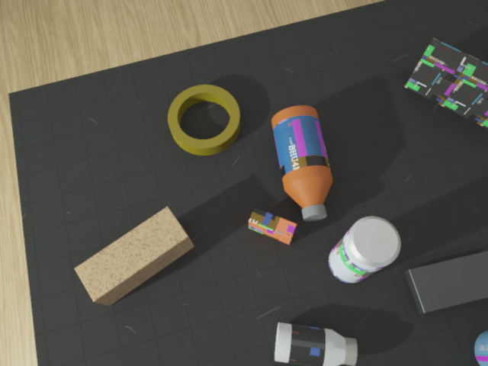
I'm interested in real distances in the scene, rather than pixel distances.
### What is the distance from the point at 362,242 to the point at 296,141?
about 17.4 centimeters

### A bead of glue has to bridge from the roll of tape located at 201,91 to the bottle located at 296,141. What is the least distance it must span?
about 4.6 centimeters

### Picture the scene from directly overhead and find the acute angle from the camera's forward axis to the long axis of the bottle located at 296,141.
about 5°

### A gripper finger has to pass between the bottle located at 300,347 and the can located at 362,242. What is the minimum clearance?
about 6.3 centimeters

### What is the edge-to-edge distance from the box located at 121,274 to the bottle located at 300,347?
about 14.6 centimeters

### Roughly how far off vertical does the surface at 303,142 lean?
about 88°

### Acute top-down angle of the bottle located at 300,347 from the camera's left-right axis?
about 7°

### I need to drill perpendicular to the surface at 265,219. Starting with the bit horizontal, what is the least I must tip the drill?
about 90°

